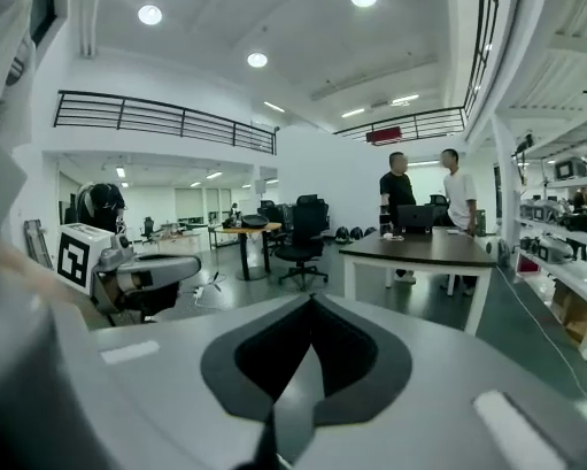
<question>Distance, the desk at [423, 251] to the point at [290, 167]?
(A) 1.5 m (B) 8.5 m (C) 2.7 m (D) 4.8 m</question>
<answer>(D)</answer>
<question>From this vantage point, how far off is the desk at [423, 251]?
(A) 0.8 m (B) 1.3 m</question>
<answer>(A)</answer>
<question>Between the point at [360, 71] and the point at [376, 275], which is nearer the lens?
(A) the point at [376, 275] (B) the point at [360, 71]</question>
<answer>(A)</answer>
<question>Tell me: the point at [270, 92] or the point at [205, 83], which is nearer the camera?
(A) the point at [270, 92] (B) the point at [205, 83]</question>
<answer>(B)</answer>
<question>Which is further off, the point at [395, 189] or the point at [290, 167]?
(A) the point at [290, 167] (B) the point at [395, 189]</question>
<answer>(A)</answer>
<question>I want to know how far the point at [348, 74] is from the camera.
(A) 7.7 m (B) 4.5 m</question>
<answer>(B)</answer>
